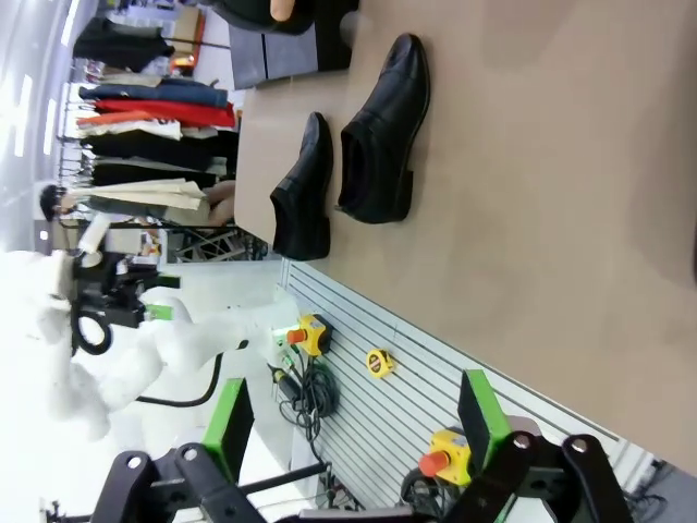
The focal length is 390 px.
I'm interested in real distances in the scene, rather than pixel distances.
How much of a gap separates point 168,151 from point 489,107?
5.641 feet

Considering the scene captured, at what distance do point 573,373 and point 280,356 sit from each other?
838mm

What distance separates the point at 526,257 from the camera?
0.400m

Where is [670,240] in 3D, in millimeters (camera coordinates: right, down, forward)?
(286, -25, 268)

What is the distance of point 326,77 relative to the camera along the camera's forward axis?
0.697 m

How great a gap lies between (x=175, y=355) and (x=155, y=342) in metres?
0.060

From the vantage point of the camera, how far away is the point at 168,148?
1.723m

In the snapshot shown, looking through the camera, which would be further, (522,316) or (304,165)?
(304,165)

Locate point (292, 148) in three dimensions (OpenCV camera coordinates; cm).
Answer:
(-12.0, -25.6, 81.5)

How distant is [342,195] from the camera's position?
0.528 m

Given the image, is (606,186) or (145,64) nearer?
(606,186)

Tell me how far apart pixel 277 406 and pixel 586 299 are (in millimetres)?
1138

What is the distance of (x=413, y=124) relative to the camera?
1.618 ft

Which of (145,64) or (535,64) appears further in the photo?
(145,64)

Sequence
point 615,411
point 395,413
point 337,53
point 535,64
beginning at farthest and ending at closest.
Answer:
point 395,413, point 337,53, point 535,64, point 615,411

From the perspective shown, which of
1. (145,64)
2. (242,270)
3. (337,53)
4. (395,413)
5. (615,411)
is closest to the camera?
(615,411)

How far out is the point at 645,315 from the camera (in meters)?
0.291

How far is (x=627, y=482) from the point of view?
387mm

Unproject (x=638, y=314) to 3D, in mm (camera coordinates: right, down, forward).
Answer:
(270, 43, 296)

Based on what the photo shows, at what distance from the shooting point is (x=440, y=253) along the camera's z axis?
504 millimetres

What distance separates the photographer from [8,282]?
484mm

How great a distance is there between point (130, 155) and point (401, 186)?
1.661 meters

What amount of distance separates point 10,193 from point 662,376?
465.5 cm
